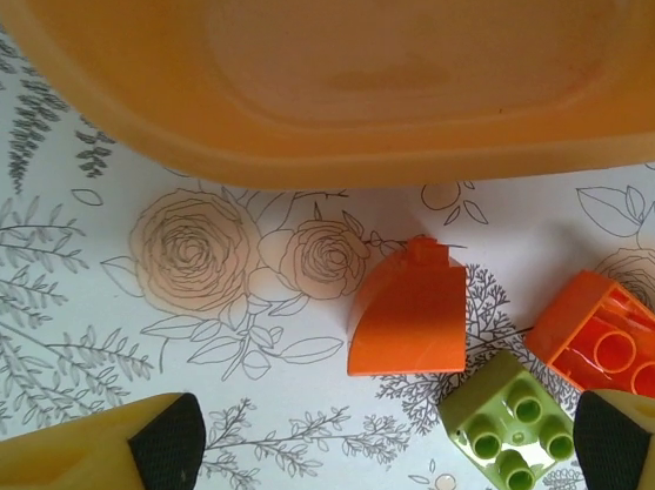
Prompt: Scanning upward from the bottom edge of the image, which of the orange lego located at [408, 308] or the lime green brick located at [500, 417] do you hit last?
Response: the orange lego

Prompt: In OpenGL-style texture coordinates with v = 0 at the bottom of the image, which has the smaller v, the orange lego located at [408, 308] or the lime green brick located at [500, 417]?
Response: the lime green brick

